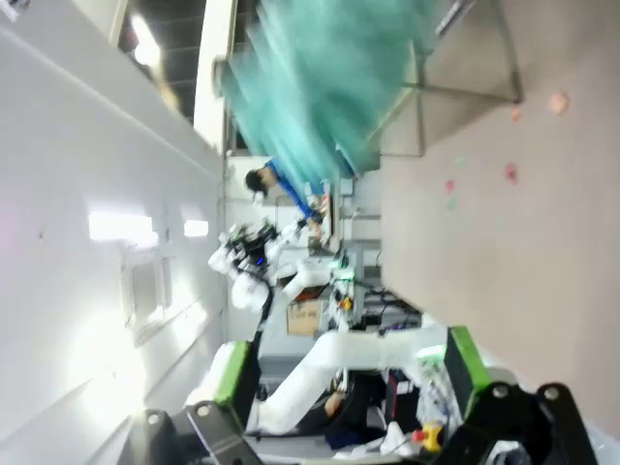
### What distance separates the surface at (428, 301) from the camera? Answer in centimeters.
78.6 cm

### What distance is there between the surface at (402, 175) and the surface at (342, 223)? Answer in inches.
57.3 in

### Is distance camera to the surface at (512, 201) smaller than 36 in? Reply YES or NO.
YES

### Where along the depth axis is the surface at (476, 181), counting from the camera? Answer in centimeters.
55.3 cm

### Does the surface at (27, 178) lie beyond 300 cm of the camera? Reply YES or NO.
NO

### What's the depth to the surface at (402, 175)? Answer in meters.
0.973 m

